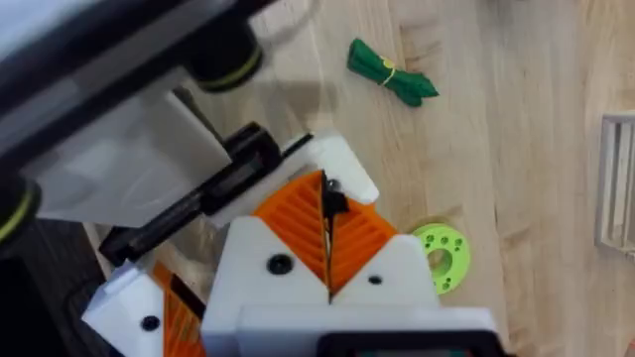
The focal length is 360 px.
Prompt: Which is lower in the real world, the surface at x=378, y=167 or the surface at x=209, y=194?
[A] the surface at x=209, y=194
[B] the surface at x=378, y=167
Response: [B] the surface at x=378, y=167

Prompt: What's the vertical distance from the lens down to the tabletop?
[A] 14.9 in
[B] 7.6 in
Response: [A] 14.9 in

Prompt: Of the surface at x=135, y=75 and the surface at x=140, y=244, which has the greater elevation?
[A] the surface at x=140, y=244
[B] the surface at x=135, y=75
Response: [B] the surface at x=135, y=75

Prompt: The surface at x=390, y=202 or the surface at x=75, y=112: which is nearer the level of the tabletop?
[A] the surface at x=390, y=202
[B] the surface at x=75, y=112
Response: [A] the surface at x=390, y=202

